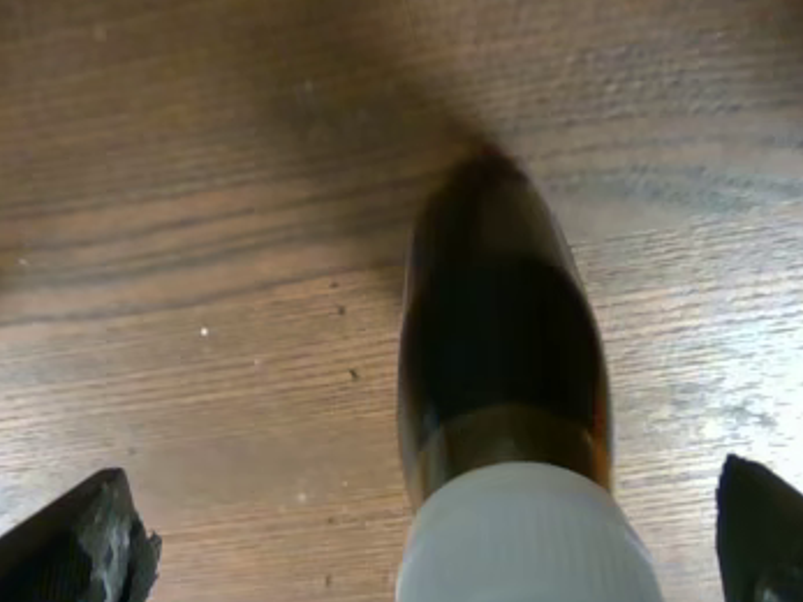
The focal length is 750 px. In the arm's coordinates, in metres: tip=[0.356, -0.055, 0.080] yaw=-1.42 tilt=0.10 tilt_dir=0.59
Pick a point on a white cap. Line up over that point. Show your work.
White cap: pixel (528, 575)
Spot straight below the gripper: (394, 511)
Gap right in the image ≈ 0.015 m
Gap up in the image ≈ 0.009 m, after correcting for the viewing angle (in raw pixels, the point is below the landing spot)
Image right, in the arm's axes = (cos(yaw), sin(yaw)) = (cos(-1.42), sin(-1.42)) = (0.150, -0.989)
Image up, in the arm's axes = (-sin(yaw), cos(yaw)) = (0.989, 0.150)
Move = gap right × image right + gap up × image up = 0.015 × (0.150, -0.989) + 0.009 × (0.989, 0.150) = (0.011, -0.013) m
New position = tip + move = (0.356, -0.055) + (0.011, -0.013) = (0.367, -0.068) m
Distance to move = √(0.011² + (-0.013)²) = 0.017 m
Lined up before the move (within 0.02 m)? 0.017 < 0.02, so yes
